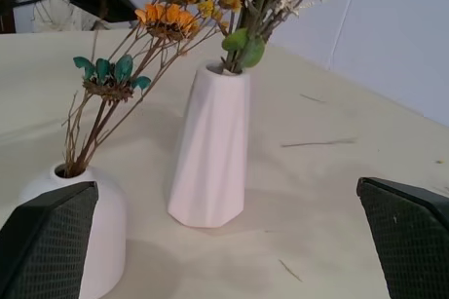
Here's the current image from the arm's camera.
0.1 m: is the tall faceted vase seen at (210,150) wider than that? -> No.
